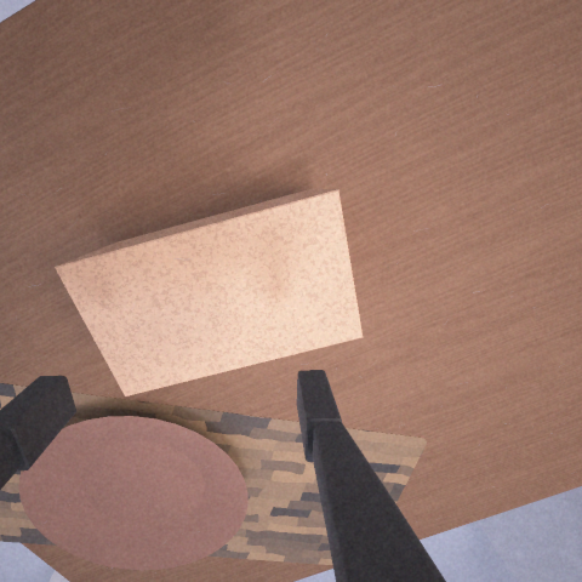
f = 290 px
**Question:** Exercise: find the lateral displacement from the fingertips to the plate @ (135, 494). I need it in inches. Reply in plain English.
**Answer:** The left-right offset of the plate @ (135, 494) with respect to the end effector is 4.6 inches left.

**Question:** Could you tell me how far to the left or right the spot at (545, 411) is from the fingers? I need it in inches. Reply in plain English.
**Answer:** Seen from the wrist camera, the spot at (545, 411) is offset from the fingertips by 13.5 inches right.

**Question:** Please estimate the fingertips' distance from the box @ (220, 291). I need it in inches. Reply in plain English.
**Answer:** Straight-line range from the fingertips to the box @ (220, 291): 2.8 inches.

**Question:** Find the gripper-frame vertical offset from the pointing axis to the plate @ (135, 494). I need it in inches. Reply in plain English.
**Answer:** In the eye-in-hand camera, the up/down gap between the gripper's aim and the plate @ (135, 494) is 10.1 inches down.

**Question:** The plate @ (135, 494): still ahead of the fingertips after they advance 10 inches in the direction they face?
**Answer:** no

